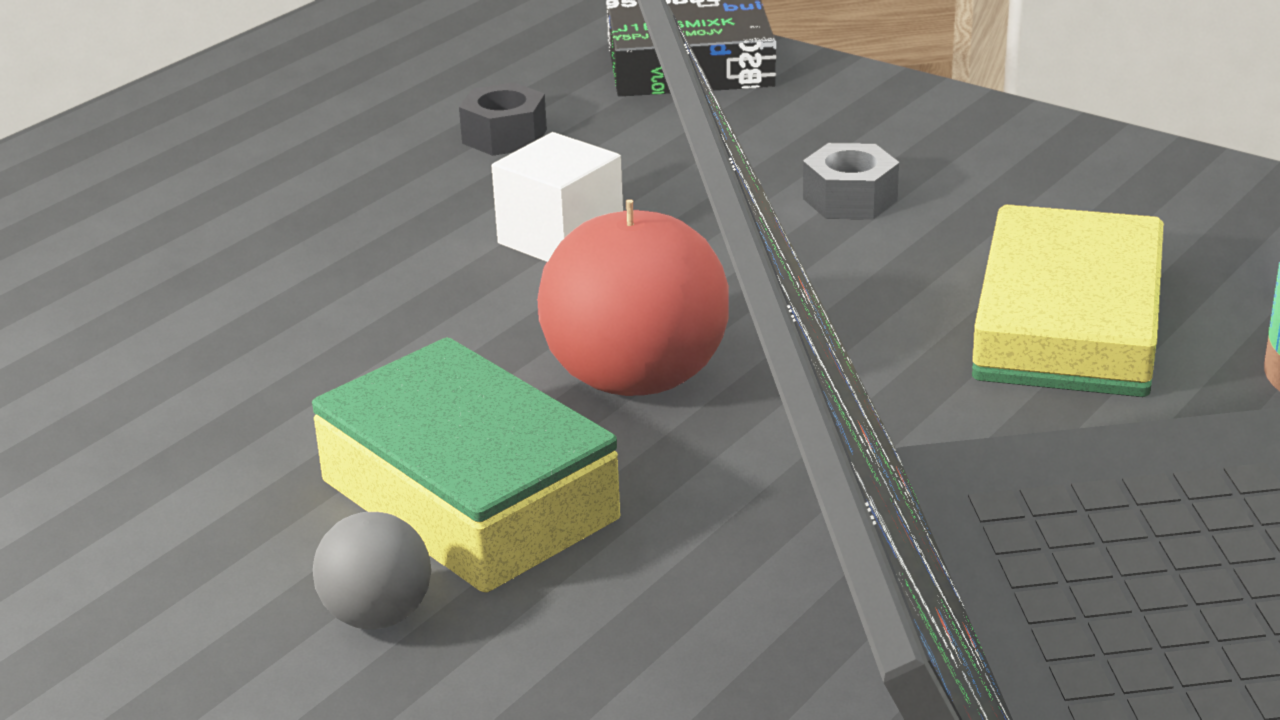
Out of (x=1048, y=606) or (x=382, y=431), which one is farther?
(x=382, y=431)

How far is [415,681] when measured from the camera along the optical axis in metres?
0.658

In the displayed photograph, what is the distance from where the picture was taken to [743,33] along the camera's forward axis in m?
1.049

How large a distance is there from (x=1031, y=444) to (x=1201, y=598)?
103 millimetres

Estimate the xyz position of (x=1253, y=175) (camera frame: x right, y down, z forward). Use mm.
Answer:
(292, -88, 950)

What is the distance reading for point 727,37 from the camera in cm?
104.5

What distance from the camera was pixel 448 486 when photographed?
68.8 cm

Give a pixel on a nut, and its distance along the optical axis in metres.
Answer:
[850, 181], 0.915 metres

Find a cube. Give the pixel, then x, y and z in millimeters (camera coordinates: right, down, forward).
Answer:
[553,192], at (-38, -73, 876)

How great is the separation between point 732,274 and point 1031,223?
0.432 feet

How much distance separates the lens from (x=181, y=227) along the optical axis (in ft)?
3.086

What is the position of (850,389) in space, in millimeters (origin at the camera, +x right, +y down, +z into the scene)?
(62, 9, 590)

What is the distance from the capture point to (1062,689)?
0.625 m

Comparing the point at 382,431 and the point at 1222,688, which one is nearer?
the point at 1222,688

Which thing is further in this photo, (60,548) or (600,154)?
(600,154)

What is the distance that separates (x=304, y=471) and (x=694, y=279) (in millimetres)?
166

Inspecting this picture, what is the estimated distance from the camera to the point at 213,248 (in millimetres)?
922

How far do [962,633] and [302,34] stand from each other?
70.6 cm

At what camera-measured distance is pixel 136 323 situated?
0.865 meters
